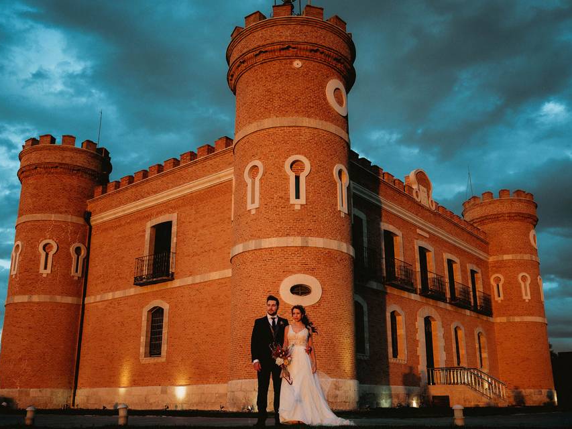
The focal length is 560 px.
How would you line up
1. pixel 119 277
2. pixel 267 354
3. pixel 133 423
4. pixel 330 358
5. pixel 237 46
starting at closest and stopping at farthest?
pixel 267 354 → pixel 133 423 → pixel 330 358 → pixel 237 46 → pixel 119 277

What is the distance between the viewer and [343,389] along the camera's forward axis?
1540 centimetres

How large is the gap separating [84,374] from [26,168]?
9613 mm

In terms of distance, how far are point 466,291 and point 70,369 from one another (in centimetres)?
1881

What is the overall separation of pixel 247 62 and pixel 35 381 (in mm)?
15180

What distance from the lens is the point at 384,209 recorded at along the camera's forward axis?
23.3 meters

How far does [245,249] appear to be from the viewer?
54.0ft

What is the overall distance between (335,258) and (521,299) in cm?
1845

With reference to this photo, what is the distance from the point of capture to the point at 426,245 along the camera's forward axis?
25.8 metres

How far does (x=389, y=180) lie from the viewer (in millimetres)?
24373

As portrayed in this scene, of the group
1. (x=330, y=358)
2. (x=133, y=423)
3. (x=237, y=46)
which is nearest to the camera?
(x=133, y=423)

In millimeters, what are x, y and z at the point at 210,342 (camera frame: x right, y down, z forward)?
(-2564, 4345, 19039)

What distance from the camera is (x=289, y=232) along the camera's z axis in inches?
634

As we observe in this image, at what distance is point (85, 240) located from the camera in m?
25.2

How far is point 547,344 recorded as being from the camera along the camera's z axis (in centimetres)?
3034

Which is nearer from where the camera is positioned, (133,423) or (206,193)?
(133,423)

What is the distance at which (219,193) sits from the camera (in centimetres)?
2049

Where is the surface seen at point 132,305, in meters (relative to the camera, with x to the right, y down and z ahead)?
(-6.08, 3.60, 22.28)

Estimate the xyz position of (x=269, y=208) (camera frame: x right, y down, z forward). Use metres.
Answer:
(-0.49, -0.19, 16.45)

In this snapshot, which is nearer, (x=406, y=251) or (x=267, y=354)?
(x=267, y=354)

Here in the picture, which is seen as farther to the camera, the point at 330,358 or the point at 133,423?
the point at 330,358

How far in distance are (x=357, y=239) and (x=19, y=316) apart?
14.3 metres

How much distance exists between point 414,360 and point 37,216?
1711 cm
